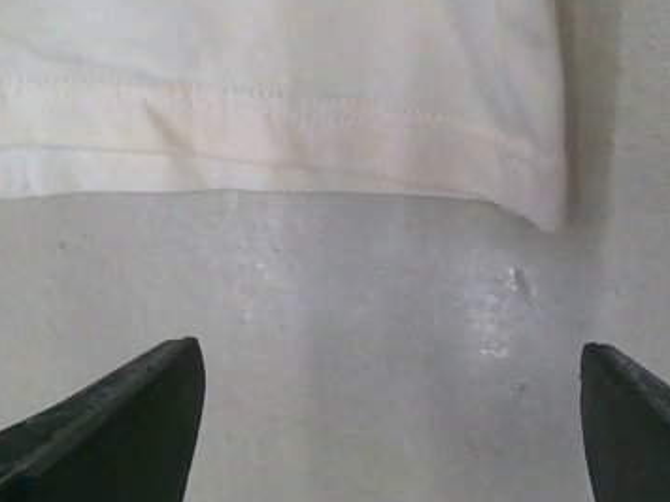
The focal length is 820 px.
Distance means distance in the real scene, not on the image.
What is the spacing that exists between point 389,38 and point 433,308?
0.065 metres

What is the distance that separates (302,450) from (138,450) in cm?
11.1

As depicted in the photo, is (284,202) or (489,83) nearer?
(489,83)

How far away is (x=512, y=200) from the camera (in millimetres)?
182

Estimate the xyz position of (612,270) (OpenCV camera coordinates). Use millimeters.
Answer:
(64, 5, 182)

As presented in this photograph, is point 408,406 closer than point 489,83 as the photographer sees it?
No

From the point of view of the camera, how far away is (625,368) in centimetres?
12.1

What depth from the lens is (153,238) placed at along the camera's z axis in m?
0.214

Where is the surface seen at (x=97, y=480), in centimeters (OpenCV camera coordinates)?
(-2.9, 2.8, 10.5)

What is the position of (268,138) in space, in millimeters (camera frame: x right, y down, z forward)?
(-15, -27, 194)

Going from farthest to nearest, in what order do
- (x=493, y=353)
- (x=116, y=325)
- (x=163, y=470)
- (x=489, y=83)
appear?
(x=116, y=325) > (x=493, y=353) > (x=489, y=83) > (x=163, y=470)

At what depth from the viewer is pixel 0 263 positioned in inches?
9.09

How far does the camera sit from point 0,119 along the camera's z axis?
8.41 inches

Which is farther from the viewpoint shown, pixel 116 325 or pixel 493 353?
pixel 116 325

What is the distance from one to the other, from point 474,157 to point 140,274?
9.4 cm

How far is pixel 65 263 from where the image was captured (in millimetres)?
225

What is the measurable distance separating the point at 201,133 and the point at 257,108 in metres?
0.016

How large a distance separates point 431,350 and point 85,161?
0.098 meters

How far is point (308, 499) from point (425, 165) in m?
0.104

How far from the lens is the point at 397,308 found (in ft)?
0.661

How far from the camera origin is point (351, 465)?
0.223 m

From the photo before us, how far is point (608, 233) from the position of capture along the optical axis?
0.586 feet

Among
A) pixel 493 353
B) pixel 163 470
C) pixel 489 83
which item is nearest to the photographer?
pixel 163 470
